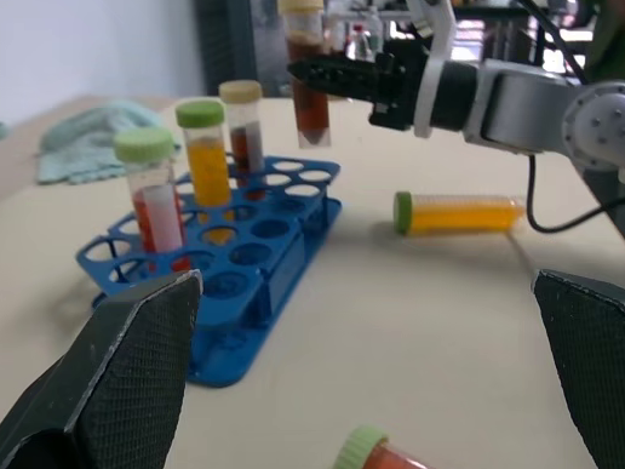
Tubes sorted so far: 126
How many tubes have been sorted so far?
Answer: 126 tubes
Could you work out the distance between the yellow tube at (469, 211) and the spot at pixel (112, 345) (cm)? Use a full sentence.
Answer: The estimated distance from the spot at pixel (112, 345) to the yellow tube at (469, 211) is 38 cm.
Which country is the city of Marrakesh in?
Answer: Morocco
Which object, the spot at pixel (124, 263) or the yellow tube at (469, 211), has more distance to the camera? Use a full sentence.
Answer: Of the two, the spot at pixel (124, 263) and the yellow tube at (469, 211), the farther is the yellow tube at (469, 211).
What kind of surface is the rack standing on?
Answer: A pale beige tabletop
Tell me how far into the scene the spot at pixel (137, 435) sits, measured from the camera. Answer in cm. Use a full sentence.
Answer: From the viewpoint of this photo, the spot at pixel (137, 435) is 7 cm away.
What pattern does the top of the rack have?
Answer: It has rows of round holes.
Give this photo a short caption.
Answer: Robot arm handling capped tubes near a rack
